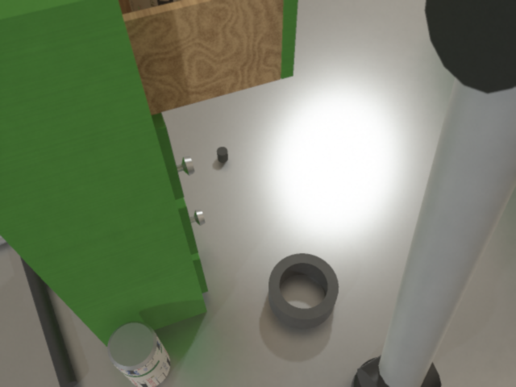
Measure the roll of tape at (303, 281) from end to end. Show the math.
True size ~ 11.7 cm
Opposite edges: (303, 253), (303, 328)
Apparent size = 328 - 253 = 75 px
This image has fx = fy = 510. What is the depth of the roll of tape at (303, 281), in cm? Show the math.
Distance from the camera = focal length * true size / apparent size = 510 * 11.7 / 75 = 79.6 cm
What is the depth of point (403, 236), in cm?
89.5
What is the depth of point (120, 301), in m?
0.69
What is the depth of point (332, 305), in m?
0.78
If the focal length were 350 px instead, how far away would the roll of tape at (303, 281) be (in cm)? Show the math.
Distance from the camera = focal length * true size / apparent size = 350 * 11.7 / 75 = 54.6 cm
